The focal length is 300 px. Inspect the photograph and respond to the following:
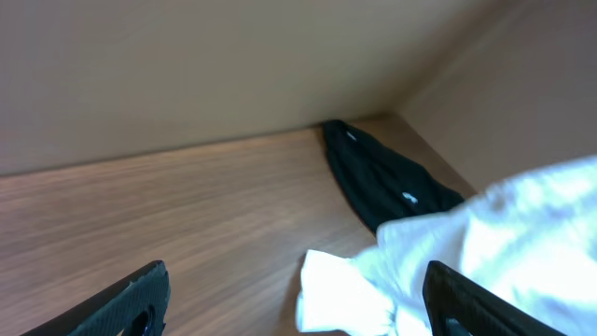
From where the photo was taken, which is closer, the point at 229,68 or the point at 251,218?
the point at 229,68

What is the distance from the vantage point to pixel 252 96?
0.465m

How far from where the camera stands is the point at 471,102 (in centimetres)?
81.1

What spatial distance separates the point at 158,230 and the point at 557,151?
0.864 meters

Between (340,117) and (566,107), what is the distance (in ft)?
1.702

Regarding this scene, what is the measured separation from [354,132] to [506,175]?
0.444 meters

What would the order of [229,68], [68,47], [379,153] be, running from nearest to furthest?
[68,47] → [229,68] → [379,153]

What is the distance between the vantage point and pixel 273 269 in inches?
15.61

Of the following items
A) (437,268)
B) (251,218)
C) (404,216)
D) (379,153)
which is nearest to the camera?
(437,268)

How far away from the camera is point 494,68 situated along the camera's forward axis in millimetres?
761

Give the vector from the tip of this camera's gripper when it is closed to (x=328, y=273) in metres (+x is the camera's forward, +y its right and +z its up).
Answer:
(0.305, 0.040, -0.106)

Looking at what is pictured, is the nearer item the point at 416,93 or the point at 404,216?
the point at 404,216

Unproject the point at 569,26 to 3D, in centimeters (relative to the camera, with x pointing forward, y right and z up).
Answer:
(65.9, 59.5, 31.2)

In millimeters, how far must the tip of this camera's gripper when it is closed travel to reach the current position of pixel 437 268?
42

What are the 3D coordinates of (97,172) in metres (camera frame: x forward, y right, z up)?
(0.376, -0.252, -0.004)

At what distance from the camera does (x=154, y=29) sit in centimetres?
29.1

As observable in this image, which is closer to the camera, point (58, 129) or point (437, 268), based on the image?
point (437, 268)

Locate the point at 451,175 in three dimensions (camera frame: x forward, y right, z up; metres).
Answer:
(0.834, 0.423, -0.018)

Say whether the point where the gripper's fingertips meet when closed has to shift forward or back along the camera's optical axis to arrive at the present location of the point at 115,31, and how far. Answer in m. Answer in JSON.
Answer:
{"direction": "forward", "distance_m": 0.176}

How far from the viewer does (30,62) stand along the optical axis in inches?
9.96

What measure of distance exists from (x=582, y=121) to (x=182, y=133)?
0.842m

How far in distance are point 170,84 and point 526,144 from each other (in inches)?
32.34

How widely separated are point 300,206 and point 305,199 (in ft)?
0.068

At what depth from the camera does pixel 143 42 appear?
295mm

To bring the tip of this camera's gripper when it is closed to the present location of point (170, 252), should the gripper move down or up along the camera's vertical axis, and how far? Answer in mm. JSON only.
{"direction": "down", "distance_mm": 64}

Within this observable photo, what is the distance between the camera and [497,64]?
75.6cm

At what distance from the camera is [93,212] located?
0.343 meters
